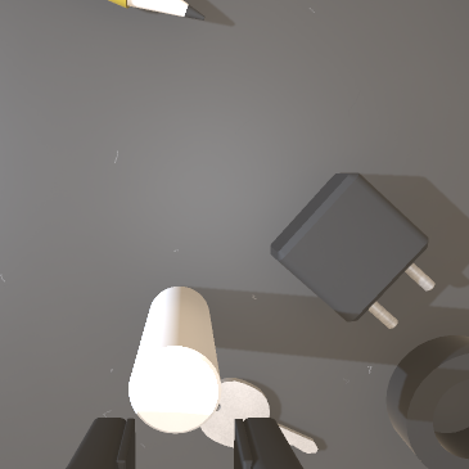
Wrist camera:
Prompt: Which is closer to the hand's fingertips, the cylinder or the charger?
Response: The cylinder

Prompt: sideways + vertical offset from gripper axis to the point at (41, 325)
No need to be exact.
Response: Left by 0.06 metres and up by 0.01 metres

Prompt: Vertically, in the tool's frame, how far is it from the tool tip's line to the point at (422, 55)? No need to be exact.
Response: Up by 0.11 metres

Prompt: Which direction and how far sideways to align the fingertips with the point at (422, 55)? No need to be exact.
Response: Right by 0.09 metres

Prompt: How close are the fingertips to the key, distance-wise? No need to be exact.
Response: 0.08 metres

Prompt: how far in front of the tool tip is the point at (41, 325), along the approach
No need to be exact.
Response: 0.08 metres

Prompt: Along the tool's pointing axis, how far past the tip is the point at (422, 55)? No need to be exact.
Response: 0.07 metres

